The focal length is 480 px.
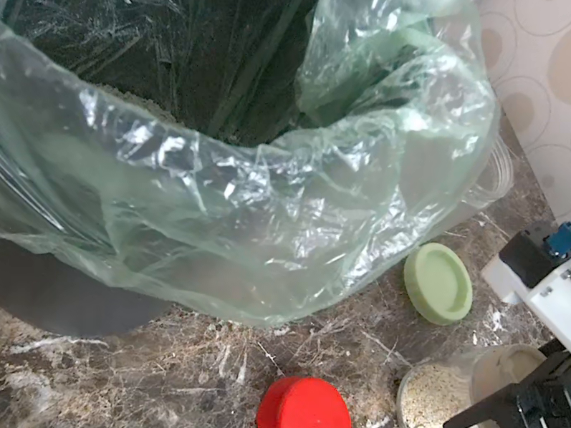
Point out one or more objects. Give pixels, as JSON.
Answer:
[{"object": "bin", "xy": [69, 280]}]

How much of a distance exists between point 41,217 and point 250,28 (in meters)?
0.185

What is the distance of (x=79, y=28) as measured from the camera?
31.6 centimetres

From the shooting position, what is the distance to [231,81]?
325 mm

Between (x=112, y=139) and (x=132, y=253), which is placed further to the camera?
(x=132, y=253)

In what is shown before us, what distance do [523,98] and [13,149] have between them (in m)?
0.801

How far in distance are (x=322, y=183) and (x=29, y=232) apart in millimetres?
105

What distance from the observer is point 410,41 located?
0.187 m

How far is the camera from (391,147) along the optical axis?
155 millimetres

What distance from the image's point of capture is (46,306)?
29.7 cm

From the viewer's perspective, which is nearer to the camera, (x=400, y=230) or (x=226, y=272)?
(x=226, y=272)

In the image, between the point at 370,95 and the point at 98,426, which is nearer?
the point at 370,95

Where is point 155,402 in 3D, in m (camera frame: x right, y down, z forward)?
(-0.092, 0.125, 0.326)

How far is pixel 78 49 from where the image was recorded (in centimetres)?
33.0

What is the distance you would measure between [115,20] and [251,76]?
0.318ft

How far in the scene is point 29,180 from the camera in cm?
14.3

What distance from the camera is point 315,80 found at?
20.9cm

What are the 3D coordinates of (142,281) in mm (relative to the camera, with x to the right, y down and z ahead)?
(-53, 24, 174)
